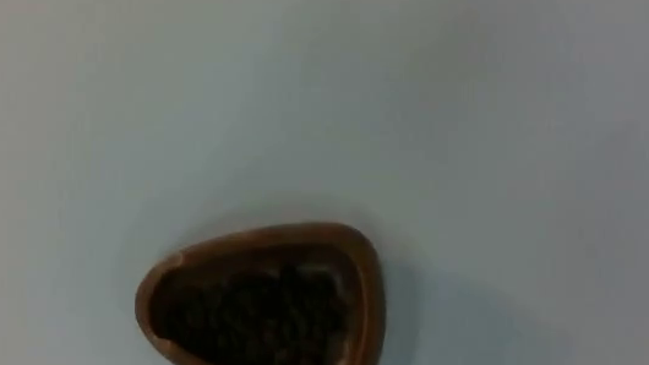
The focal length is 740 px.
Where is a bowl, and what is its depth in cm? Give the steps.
Location: (328, 246)
Opposite edges: (140, 324), (383, 324)
Apparent size = 383 − 140 = 243 px
Real size ≈ 9.0 cm
Distance from the camera = focal length × real size / apparent size = 740 × 9.0 / 243 = 27.4 cm
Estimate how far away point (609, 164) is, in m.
0.30
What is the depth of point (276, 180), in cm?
30.8
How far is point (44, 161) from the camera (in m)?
0.32
